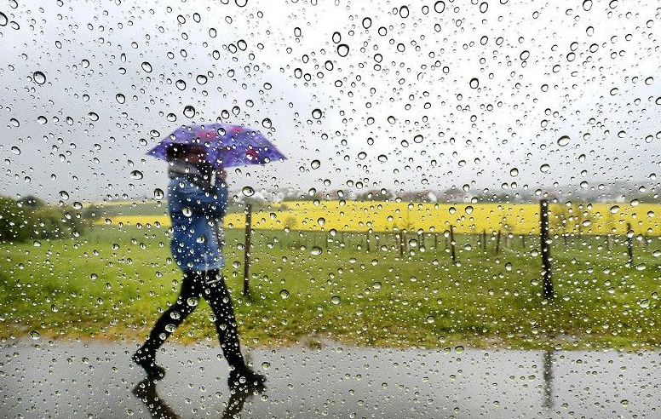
depth to the black pants near x=189, y=304 (m): 3.04
the purple and blue umbrella near x=221, y=145 z-depth (m): 2.84
distance camera to the person walking near x=197, y=260 (m): 2.99
est. distance the person walking near x=197, y=260 to the purple and blue umbrella near x=221, y=145 (m): 0.83
point x=638, y=349 z distance from camera (m): 3.08
point x=193, y=225 observed depth (m): 2.94
